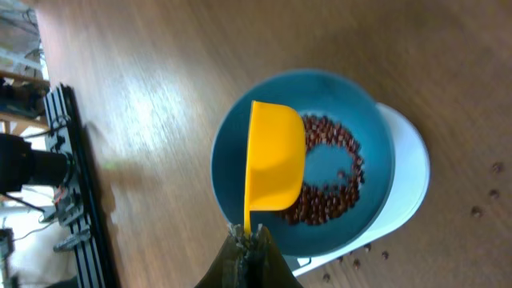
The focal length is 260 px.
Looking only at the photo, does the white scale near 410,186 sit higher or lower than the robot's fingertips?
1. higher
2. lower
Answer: 1
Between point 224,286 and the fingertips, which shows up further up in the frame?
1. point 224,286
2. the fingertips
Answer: 2
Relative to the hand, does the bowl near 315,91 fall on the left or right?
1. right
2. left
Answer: 1
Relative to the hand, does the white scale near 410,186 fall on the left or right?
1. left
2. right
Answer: 2
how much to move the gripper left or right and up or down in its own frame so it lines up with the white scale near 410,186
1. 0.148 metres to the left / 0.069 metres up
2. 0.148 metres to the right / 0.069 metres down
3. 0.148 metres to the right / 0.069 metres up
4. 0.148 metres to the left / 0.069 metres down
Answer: 2
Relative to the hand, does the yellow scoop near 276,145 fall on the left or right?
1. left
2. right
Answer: 2
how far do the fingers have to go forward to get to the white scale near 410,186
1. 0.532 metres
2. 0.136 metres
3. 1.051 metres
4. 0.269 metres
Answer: 2
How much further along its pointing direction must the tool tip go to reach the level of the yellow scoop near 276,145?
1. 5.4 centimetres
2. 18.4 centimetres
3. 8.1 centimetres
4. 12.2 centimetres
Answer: 1
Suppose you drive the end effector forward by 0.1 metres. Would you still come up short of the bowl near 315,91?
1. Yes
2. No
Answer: 1
